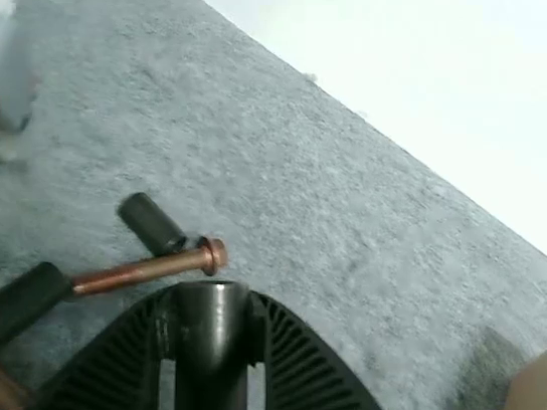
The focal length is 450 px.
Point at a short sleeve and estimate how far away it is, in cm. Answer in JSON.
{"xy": [150, 222], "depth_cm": 22.0}
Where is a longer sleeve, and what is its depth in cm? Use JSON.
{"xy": [16, 302], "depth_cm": 16.7}
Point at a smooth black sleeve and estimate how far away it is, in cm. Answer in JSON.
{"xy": [205, 360], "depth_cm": 11.4}
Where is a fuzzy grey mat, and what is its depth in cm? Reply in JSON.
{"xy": [306, 174], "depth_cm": 33.0}
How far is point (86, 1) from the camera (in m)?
0.388
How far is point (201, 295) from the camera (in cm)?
11.6
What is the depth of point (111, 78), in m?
0.320
